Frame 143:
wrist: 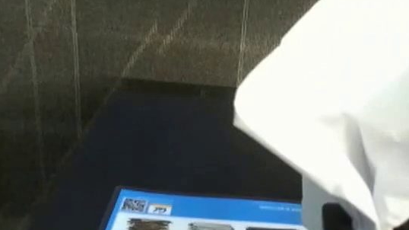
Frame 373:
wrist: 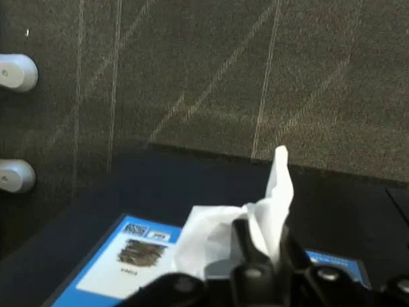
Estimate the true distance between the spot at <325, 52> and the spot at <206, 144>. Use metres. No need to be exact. roughly 0.28 metres
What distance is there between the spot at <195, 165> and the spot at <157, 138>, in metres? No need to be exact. roughly 0.19 metres
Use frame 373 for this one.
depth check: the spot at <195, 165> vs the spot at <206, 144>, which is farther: the spot at <206, 144>
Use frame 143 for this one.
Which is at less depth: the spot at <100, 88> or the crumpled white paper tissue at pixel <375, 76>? the crumpled white paper tissue at pixel <375, 76>
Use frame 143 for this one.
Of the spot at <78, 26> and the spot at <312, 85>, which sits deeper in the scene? the spot at <78, 26>
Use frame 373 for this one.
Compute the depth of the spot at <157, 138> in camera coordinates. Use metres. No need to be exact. roughly 1.01 metres
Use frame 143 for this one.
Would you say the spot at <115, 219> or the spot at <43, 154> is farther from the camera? the spot at <43, 154>
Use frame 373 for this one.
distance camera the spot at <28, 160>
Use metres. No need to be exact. roughly 1.09 metres
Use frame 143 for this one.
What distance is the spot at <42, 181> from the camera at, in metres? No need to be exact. roughly 1.18 metres
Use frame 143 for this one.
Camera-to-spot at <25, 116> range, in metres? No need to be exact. roughly 1.13 metres
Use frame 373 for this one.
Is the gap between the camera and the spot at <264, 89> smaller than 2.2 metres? yes
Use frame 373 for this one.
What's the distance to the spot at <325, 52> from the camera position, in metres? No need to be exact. roughly 0.91 metres
